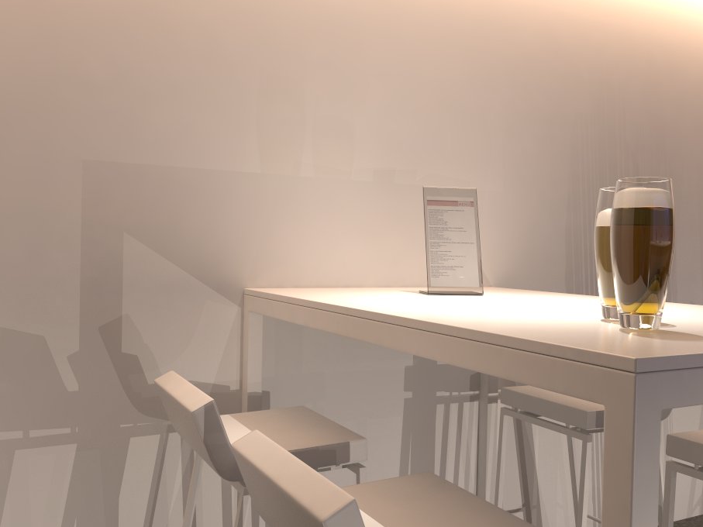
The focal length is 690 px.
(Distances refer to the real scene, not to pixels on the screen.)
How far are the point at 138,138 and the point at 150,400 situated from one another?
2.55 ft

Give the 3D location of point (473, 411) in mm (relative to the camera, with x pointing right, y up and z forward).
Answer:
(467, -563, 2621)

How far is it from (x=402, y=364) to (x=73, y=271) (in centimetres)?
115

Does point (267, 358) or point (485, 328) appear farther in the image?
point (267, 358)

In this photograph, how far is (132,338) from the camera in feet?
6.65

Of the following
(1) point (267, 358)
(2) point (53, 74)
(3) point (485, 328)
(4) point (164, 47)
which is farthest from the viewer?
(1) point (267, 358)

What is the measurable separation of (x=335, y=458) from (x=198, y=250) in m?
0.80

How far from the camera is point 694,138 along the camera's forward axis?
3.17 metres

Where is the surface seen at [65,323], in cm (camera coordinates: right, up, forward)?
(-81, -17, 194)

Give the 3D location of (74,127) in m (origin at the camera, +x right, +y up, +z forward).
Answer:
(-0.78, 0.38, 1.94)

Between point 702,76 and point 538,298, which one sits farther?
point 702,76

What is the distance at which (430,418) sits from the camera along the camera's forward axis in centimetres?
253

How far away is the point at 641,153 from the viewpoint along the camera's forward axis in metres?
3.01

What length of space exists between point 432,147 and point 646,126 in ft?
3.76

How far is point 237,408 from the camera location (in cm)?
218

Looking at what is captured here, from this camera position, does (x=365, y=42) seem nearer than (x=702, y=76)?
Yes

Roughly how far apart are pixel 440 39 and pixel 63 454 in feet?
6.10

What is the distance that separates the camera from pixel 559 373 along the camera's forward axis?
3.18 ft

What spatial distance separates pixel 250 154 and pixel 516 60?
46.0 inches

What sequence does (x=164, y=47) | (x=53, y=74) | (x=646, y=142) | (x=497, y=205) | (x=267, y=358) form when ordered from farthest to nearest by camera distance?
(x=646, y=142) → (x=497, y=205) → (x=267, y=358) → (x=164, y=47) → (x=53, y=74)

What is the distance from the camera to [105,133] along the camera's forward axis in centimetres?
198

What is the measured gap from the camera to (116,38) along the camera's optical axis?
1.98m

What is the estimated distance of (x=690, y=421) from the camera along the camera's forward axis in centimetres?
321
